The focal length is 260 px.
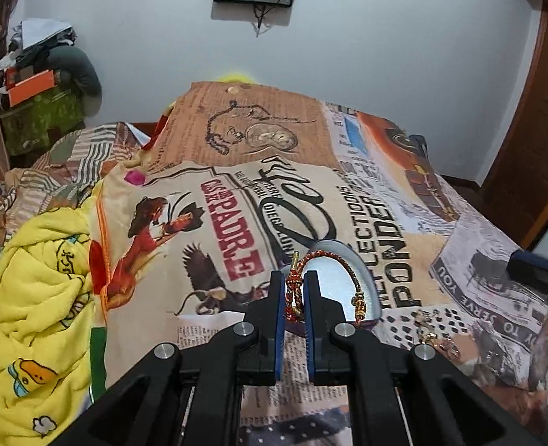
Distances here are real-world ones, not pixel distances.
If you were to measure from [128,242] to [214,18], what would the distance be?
1279 mm

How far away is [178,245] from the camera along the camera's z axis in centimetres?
28.3

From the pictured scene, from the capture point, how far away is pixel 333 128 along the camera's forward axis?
67.5 centimetres

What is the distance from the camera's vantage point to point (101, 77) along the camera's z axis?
1.112 m

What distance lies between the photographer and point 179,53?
1121mm

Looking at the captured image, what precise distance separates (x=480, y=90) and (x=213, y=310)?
2138 millimetres

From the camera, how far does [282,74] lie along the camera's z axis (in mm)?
1257

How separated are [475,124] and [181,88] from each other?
210.9 cm

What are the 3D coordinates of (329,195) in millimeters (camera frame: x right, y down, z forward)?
(78, -38, 353)

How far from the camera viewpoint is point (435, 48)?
109.6cm

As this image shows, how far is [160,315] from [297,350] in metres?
0.142

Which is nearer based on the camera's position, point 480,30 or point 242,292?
point 242,292

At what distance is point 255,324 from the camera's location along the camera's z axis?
84 millimetres

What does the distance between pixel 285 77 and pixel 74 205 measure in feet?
3.989

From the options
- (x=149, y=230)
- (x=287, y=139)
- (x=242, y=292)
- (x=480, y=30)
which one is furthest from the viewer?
(x=480, y=30)

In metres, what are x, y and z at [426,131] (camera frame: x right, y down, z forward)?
(1.061, -0.641, 1.501)

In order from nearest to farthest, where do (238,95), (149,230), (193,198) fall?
(149,230), (193,198), (238,95)

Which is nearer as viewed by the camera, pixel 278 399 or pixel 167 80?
pixel 278 399

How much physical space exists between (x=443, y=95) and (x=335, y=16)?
90.6cm

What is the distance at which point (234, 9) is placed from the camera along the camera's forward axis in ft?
3.233

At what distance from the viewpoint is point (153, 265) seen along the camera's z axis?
274mm

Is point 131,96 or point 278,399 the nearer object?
point 278,399

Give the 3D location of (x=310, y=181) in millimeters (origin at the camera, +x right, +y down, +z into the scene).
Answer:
(55, -64, 387)
